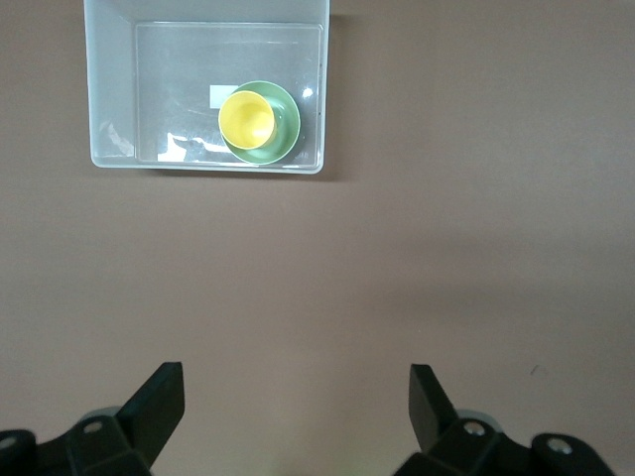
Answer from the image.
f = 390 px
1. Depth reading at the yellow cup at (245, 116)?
0.526 meters
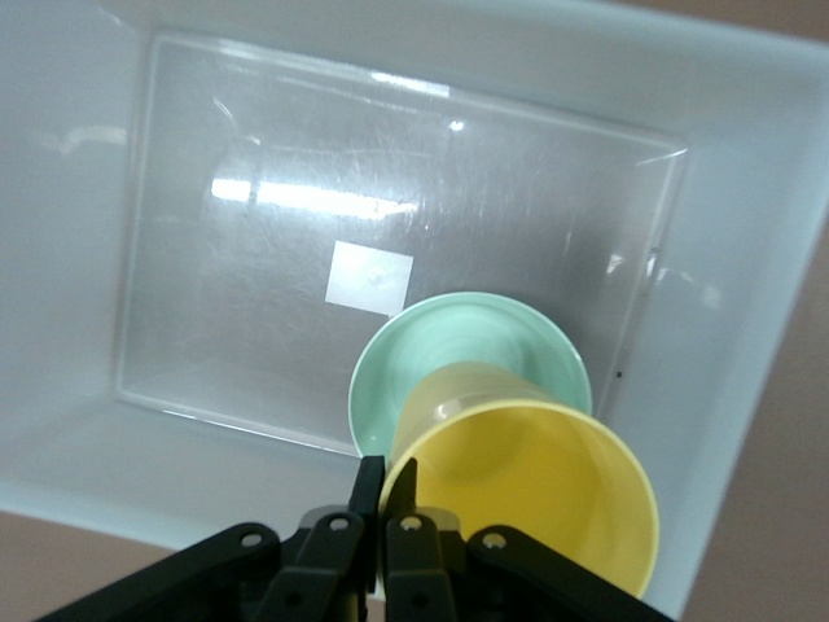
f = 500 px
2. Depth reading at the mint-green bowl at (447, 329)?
0.245 meters
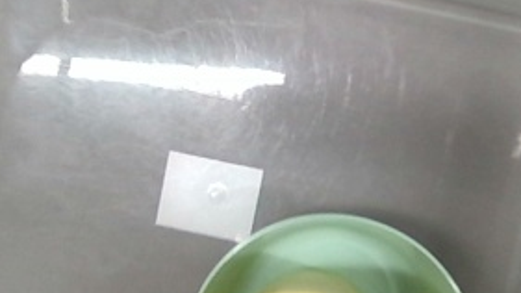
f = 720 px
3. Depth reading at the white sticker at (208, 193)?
0.342 meters
